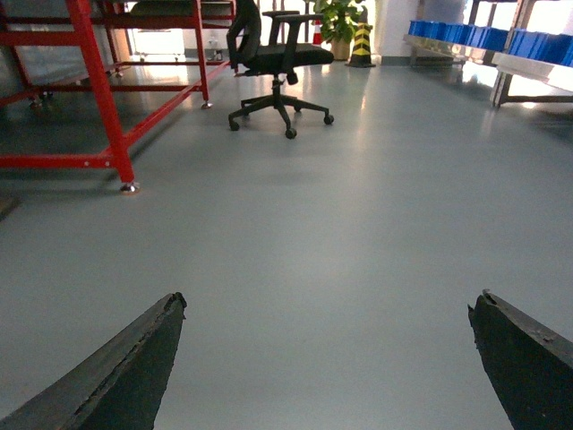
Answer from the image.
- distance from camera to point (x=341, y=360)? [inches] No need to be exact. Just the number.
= 30
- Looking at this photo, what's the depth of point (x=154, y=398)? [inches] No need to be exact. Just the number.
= 3
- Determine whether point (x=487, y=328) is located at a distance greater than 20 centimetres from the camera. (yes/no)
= No.
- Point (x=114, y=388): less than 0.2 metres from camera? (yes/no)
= Yes.
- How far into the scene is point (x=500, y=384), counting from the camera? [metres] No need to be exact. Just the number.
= 0.09
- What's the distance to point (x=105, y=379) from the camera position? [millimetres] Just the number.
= 70
